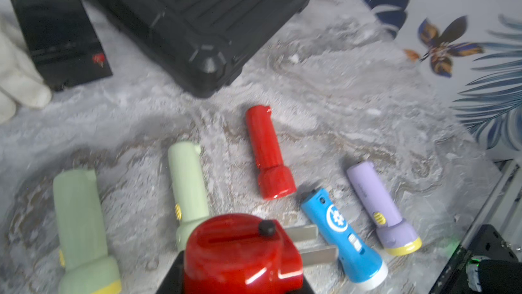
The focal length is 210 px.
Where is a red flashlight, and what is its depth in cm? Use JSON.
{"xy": [277, 183], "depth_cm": 26.1}
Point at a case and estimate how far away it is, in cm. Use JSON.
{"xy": [200, 12], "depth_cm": 26.2}
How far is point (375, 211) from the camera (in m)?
0.303
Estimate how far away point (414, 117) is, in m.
0.428
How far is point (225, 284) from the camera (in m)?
0.062
